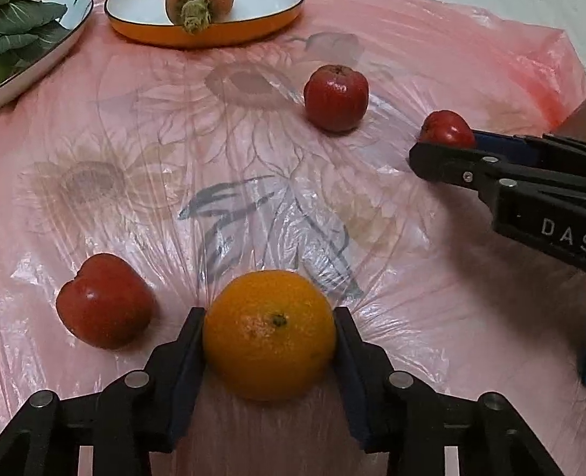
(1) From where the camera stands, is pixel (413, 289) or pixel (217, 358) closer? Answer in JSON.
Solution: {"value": "pixel (217, 358)"}
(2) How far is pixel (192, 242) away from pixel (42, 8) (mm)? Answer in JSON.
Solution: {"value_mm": 229}
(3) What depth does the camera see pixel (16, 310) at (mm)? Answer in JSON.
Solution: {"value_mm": 94}
